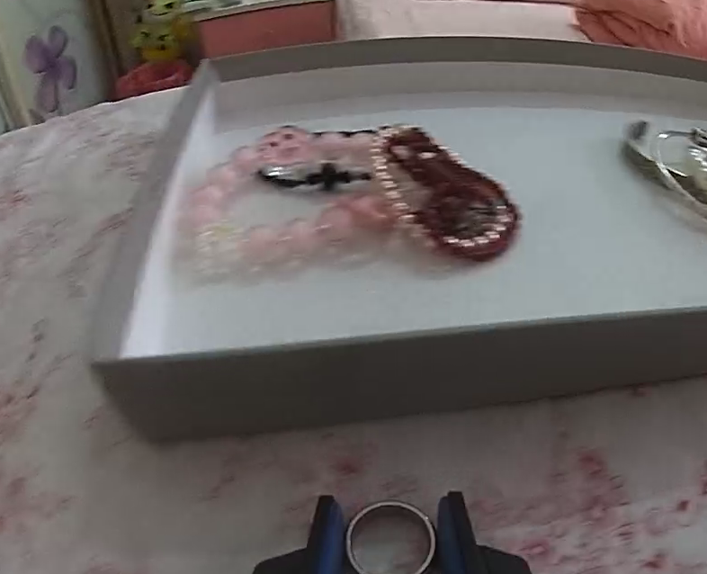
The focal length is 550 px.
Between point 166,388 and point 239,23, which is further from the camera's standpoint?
point 239,23

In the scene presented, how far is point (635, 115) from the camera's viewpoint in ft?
0.886

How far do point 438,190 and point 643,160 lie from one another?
4.19 inches

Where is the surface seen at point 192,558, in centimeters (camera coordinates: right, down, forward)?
(-4.0, 6.3, 11.7)

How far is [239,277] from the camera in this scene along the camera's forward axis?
0.186 metres

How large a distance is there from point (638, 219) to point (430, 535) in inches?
6.12

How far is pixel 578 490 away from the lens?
0.122 meters

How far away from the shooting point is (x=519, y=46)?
275 millimetres

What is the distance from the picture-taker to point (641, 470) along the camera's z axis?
0.124m

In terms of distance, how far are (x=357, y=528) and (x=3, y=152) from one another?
1.130 feet

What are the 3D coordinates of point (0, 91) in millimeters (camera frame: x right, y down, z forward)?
(-920, -551, 1172)

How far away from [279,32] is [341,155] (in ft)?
5.570

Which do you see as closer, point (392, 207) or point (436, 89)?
point (392, 207)

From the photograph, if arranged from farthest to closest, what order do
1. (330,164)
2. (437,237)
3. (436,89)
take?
1. (436,89)
2. (330,164)
3. (437,237)

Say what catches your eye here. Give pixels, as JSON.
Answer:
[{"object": "plain silver ring", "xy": [390, 556]}]

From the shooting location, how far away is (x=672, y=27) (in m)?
0.902

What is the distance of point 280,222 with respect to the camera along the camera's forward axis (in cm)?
20.8

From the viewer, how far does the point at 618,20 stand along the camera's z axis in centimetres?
115.4
